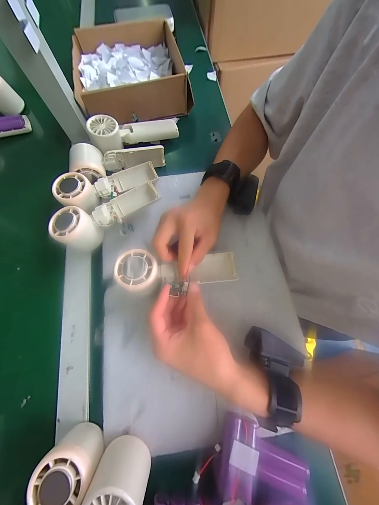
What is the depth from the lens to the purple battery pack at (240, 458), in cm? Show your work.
Opposite edges: (243, 415), (233, 504)
Actual span parallel to the image plane ≈ 10.3 cm
Span in pixels = √((243 − 233)² + (504 − 415)²) = 90 px
Focal length ≈ 190 px
Distance = focal length × actual span / span in pixels = 190 × 10.3 / 90 = 21.7 cm
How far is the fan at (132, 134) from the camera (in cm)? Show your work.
Opposite edges: (89, 137), (173, 119)
Actual span parallel to the image plane ≈ 16.4 cm
Span in pixels = √((173 − 89)² + (137 − 119)²) = 86 px
Distance = focal length × actual span / span in pixels = 190 × 16.4 / 86 = 36.2 cm
